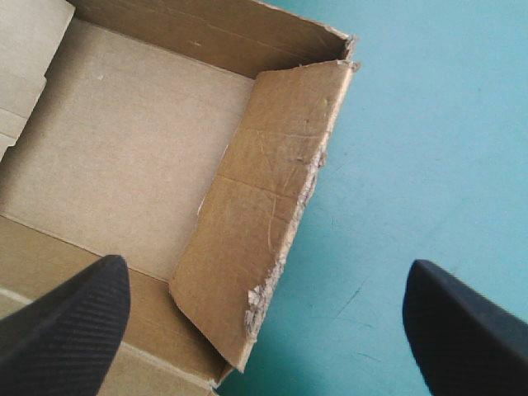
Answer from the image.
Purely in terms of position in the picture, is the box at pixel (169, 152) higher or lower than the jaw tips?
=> higher
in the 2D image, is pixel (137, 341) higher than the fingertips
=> nope
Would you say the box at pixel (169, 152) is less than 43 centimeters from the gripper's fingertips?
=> yep
